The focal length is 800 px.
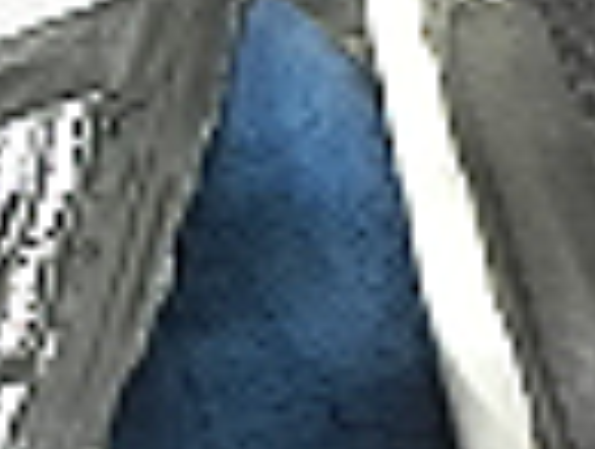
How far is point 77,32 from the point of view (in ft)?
0.706

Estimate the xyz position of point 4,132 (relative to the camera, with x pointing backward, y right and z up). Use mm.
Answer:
(-194, -70, 22)

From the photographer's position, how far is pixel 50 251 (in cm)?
15.6

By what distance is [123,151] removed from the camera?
0.551 feet

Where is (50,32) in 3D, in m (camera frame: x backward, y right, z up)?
(-0.222, -0.069, 0.054)

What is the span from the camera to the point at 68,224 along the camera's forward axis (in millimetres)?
160

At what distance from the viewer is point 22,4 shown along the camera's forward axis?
218 mm

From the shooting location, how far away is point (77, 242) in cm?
15.4

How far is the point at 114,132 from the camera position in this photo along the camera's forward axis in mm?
174

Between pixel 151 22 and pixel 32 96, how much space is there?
3.5cm

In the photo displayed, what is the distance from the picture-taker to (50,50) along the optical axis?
8.43 inches

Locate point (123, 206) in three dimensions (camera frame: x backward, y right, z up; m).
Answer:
(-0.156, -0.033, 0.004)

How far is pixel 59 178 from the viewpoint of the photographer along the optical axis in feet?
0.560
